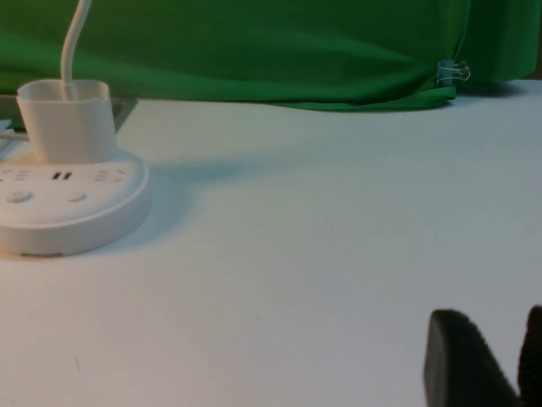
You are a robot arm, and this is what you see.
Q1. From this vantage point, how far off is the surface at (x=493, y=367), in inches? Digits only.
A1. 3.6

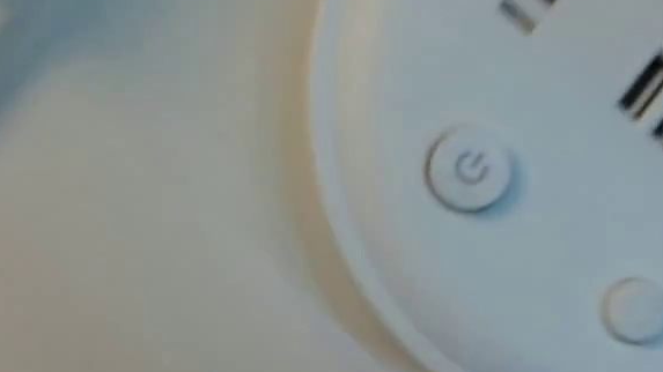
Q2. From this vantage point, how far off is the surface at (x=144, y=207), in inches? Digits only.
A2. 8.6

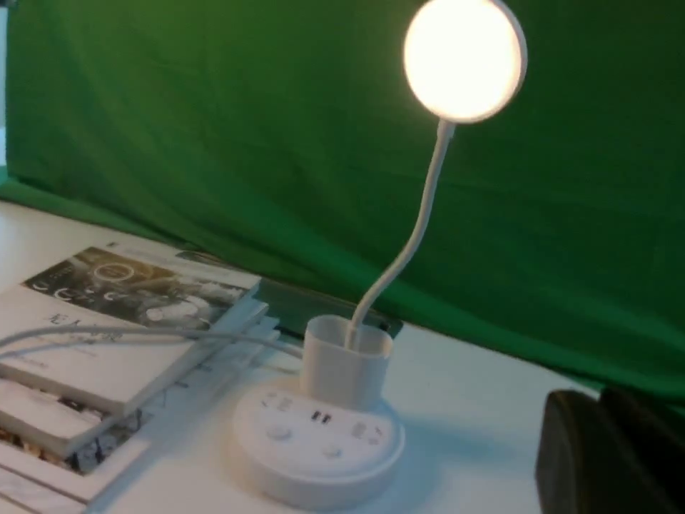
Q3. From this vantage point, how far off is the surface at (x=392, y=310), in inches? Digits only.
A3. 28.7

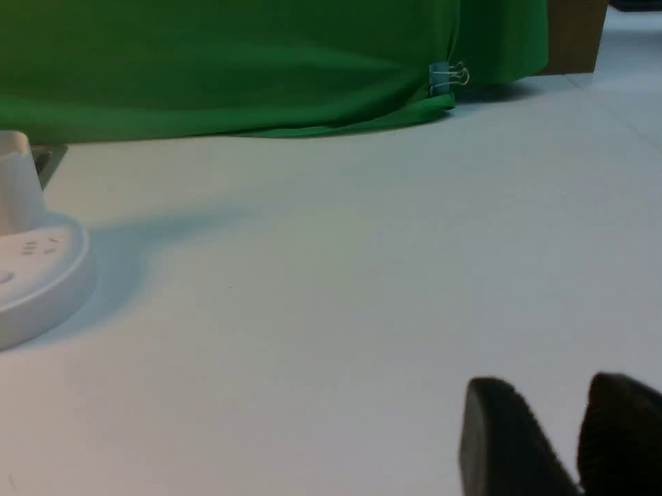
Q4. From this vantage point, how far off is the surface at (x=86, y=68), in inches? Digits only.
A4. 23.4

